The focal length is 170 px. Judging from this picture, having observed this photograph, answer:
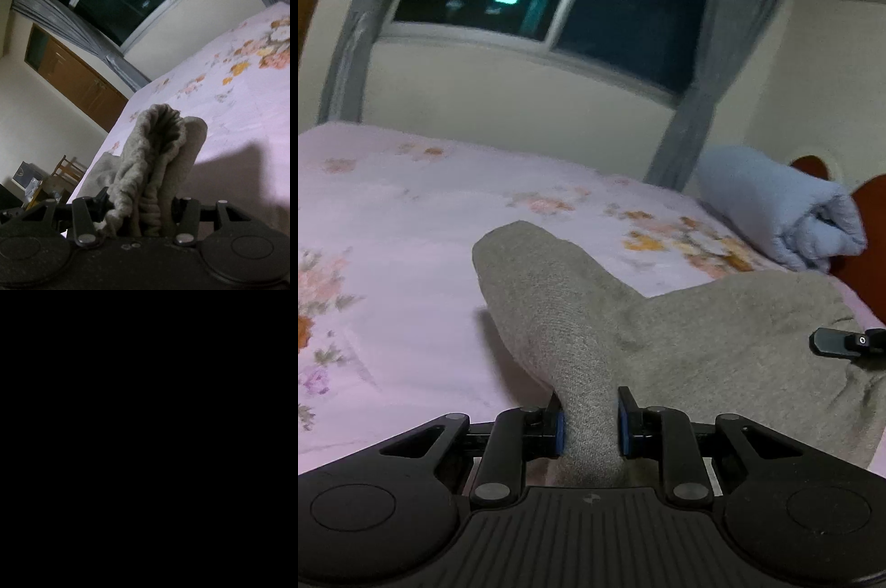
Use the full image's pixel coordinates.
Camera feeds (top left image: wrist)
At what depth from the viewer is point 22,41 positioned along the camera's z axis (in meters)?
1.683

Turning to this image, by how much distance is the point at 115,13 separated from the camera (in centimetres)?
134.8

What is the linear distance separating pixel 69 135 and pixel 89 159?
502mm

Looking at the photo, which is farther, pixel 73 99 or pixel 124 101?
pixel 73 99

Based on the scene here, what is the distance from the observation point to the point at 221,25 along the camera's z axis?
1.078 metres

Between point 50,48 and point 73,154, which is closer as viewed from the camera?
point 50,48

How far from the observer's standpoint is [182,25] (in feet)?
4.020

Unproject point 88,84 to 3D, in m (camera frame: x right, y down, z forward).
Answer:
(-0.763, -0.832, 2.084)

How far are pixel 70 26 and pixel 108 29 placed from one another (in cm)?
44.1

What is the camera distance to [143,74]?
177.1 centimetres

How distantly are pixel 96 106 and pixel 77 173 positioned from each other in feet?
3.344

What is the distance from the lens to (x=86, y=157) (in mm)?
2520

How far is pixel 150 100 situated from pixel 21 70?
2.589m

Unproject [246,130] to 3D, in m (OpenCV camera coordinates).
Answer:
(0.187, -0.028, 0.266)

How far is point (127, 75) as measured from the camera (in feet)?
5.446

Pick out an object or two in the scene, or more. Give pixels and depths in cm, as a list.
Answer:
- desk (36, 194): 149.4 cm
- wooden chair (69, 169): 216.1 cm

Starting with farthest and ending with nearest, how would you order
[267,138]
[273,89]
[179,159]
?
1. [273,89]
2. [267,138]
3. [179,159]

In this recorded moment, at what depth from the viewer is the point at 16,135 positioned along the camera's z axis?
1842mm
